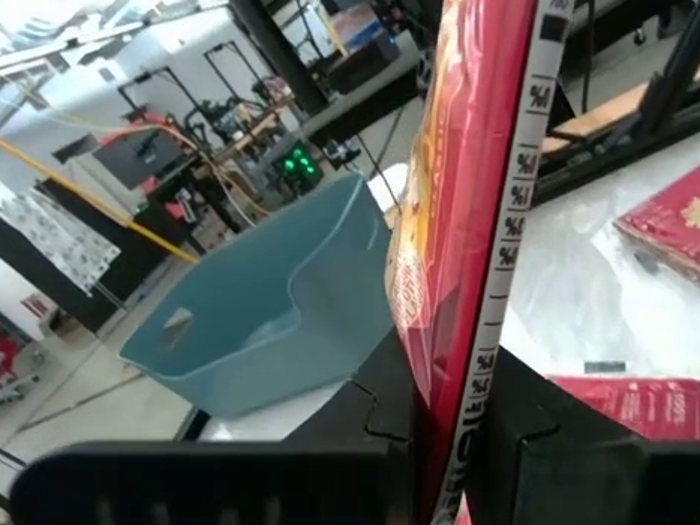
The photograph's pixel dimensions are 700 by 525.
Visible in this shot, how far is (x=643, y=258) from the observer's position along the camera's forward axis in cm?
31.7

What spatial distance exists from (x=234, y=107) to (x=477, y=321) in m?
5.55

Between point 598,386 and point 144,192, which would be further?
point 144,192

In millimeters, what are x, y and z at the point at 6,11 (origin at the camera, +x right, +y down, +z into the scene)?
(-3157, -2319, 4704)

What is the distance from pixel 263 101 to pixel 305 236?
203.66 inches

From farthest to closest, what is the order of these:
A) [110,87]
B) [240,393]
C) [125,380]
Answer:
[110,87]
[125,380]
[240,393]

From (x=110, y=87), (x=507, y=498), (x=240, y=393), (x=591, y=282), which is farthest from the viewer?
(x=110, y=87)

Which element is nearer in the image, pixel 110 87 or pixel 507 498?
pixel 507 498

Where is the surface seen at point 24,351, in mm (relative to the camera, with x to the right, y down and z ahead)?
(-3402, 938, 5319)

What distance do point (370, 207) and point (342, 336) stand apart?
118 mm

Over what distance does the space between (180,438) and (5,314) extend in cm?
576.3

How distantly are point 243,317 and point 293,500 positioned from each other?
1.871 ft

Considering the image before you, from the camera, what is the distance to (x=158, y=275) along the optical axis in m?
6.03

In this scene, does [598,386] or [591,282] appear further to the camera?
[591,282]

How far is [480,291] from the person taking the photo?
0.216ft

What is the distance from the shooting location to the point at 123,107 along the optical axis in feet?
17.15

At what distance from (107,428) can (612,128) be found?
11.711 feet

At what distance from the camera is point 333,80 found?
89.9cm

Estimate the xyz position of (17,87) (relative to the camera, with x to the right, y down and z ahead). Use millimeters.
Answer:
(-3249, -1712, 4979)

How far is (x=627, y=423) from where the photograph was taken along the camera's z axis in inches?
8.73

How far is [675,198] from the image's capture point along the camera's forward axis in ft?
1.06

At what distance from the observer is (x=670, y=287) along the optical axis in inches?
11.18

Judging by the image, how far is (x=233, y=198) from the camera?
196.89 inches
